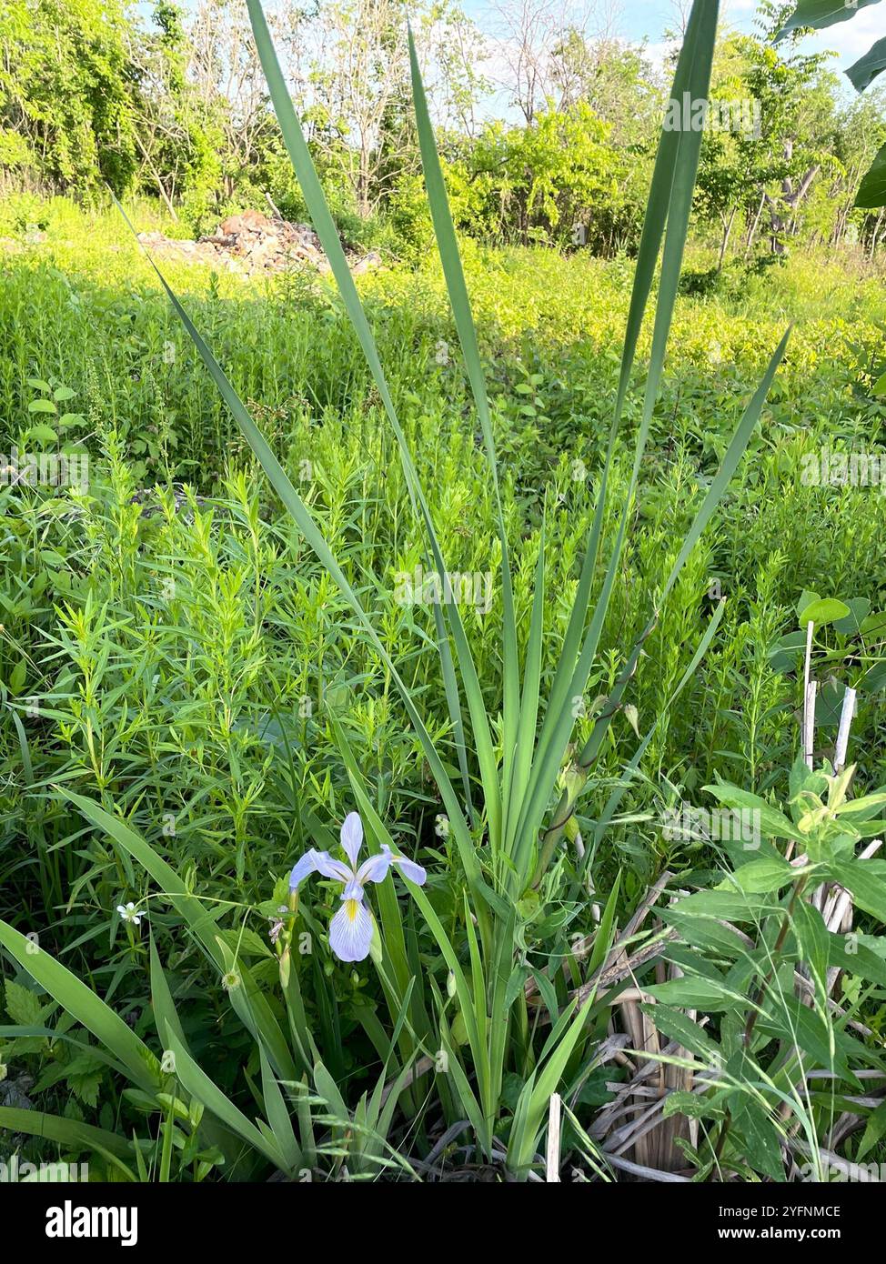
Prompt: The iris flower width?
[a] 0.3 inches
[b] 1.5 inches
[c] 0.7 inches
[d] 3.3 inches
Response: d

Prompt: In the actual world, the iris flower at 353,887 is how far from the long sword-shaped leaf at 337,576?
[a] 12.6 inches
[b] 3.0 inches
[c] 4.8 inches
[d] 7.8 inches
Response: d

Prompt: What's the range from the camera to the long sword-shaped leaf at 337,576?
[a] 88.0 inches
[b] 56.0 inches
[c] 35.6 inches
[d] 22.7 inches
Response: d

